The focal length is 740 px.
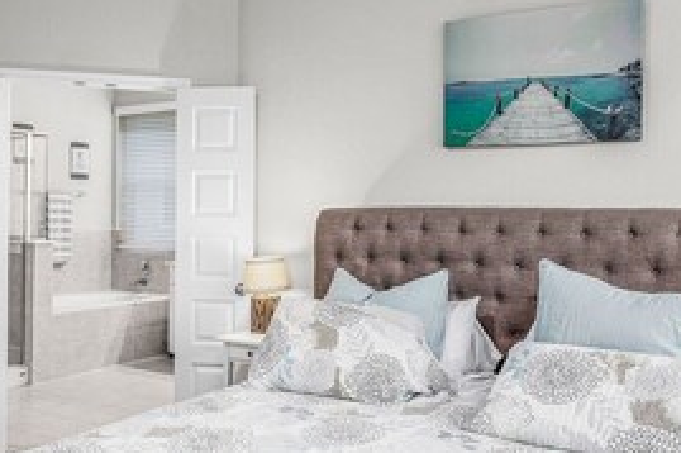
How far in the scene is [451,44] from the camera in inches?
139

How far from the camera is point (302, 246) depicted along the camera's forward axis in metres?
4.18

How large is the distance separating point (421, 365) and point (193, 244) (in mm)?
2059

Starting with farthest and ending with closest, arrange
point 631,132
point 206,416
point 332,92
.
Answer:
1. point 332,92
2. point 631,132
3. point 206,416

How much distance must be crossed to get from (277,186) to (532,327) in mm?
1880

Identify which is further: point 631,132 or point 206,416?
point 631,132

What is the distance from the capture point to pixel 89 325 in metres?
6.07

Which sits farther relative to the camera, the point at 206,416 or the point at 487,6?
the point at 487,6

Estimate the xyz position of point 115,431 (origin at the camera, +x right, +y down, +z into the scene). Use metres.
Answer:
(-0.66, 0.60, 2.24)

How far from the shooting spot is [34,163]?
6577mm

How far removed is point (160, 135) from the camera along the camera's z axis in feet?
23.2

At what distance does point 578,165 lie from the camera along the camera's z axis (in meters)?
3.22

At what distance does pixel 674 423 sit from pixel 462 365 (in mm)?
1099

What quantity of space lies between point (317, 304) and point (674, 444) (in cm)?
141

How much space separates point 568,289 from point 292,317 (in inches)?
41.3

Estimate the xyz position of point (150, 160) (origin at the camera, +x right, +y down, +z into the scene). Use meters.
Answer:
(-1.77, -0.63, 7.11)

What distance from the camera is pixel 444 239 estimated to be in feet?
11.3

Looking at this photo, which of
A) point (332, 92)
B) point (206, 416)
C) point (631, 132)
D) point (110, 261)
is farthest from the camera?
point (110, 261)

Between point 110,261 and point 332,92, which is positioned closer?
point 332,92

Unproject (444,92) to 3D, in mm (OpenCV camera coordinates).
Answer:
(513, -656, 3583)

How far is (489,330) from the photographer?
10.6 feet

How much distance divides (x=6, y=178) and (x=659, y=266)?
3.28 metres

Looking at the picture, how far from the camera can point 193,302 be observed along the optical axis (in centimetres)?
433
